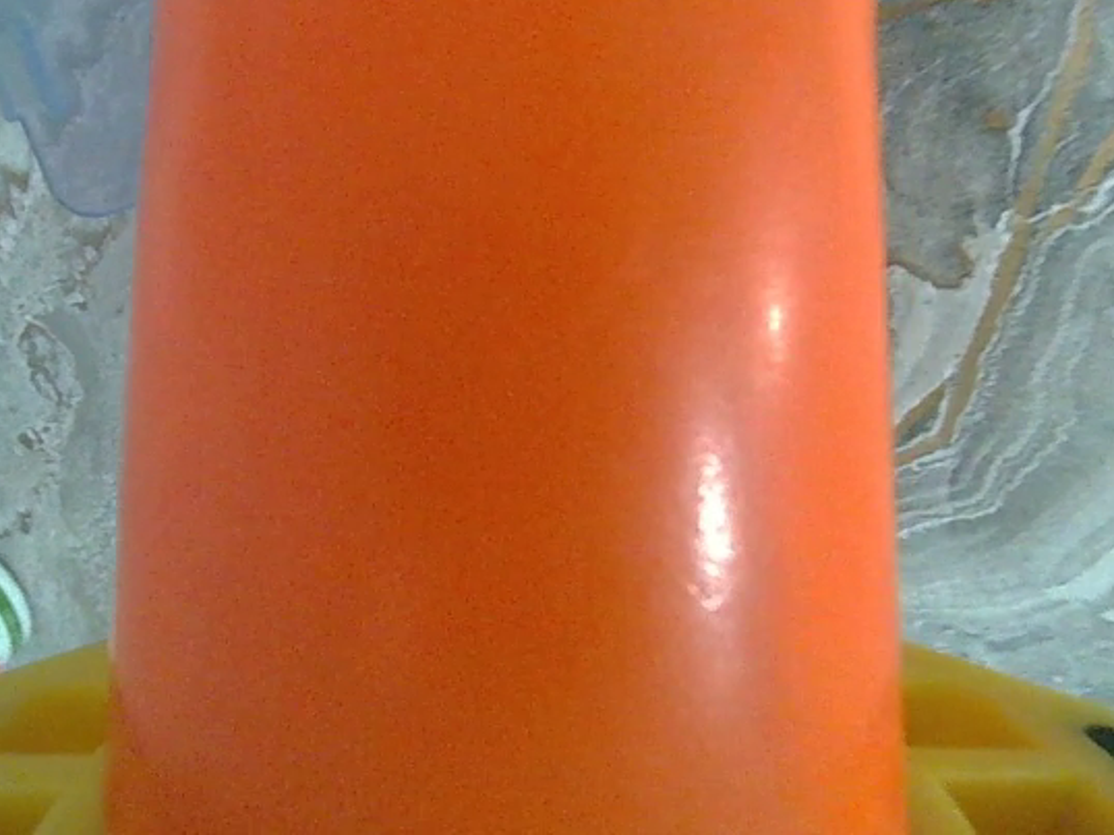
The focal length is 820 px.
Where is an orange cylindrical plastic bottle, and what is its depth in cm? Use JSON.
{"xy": [510, 529], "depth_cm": 4.4}
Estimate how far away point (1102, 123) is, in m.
0.086
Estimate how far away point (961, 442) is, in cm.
10.9
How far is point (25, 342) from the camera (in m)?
0.178
